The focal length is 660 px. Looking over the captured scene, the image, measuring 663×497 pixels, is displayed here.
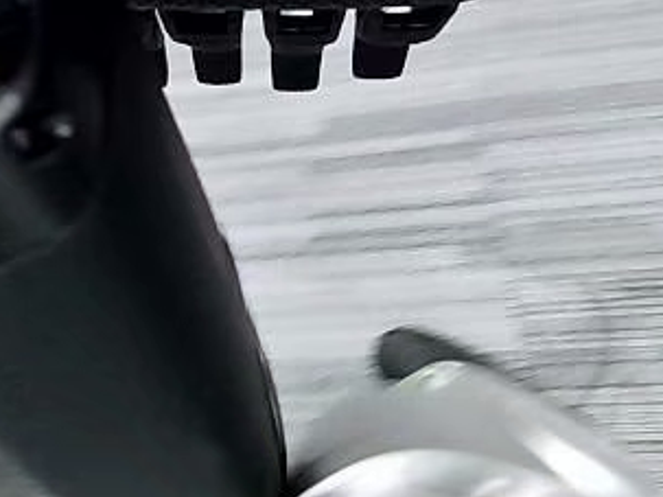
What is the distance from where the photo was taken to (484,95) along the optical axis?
2.386 ft

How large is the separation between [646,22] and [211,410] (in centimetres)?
79.1

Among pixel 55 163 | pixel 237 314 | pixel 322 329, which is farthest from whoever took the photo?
pixel 322 329

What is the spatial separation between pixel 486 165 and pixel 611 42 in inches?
7.71

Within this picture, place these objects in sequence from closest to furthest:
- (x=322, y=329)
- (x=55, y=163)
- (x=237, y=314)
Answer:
(x=55, y=163) → (x=237, y=314) → (x=322, y=329)

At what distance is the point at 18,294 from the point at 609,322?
2.164 ft

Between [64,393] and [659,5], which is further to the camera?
[659,5]

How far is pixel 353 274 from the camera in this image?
67.7 cm

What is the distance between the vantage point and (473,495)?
126 millimetres

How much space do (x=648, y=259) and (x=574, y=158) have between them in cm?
11.9

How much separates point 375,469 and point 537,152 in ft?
2.01

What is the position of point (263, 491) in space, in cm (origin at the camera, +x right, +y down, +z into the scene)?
(-1.1, 3.7, 10.1)

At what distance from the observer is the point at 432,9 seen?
0.321 feet

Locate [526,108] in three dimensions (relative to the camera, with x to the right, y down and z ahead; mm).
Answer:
(204, -150, 718)

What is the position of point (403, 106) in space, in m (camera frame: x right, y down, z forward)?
(0.078, -0.158, 0.730)

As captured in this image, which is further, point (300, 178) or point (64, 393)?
point (300, 178)

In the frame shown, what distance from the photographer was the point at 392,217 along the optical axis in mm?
692

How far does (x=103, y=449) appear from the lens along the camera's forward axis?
7.4 centimetres

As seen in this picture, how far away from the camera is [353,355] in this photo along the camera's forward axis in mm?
653

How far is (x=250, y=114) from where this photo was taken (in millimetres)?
742

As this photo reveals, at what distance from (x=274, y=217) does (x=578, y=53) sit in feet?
1.22

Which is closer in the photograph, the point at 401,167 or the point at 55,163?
the point at 55,163

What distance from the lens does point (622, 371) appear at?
637 millimetres
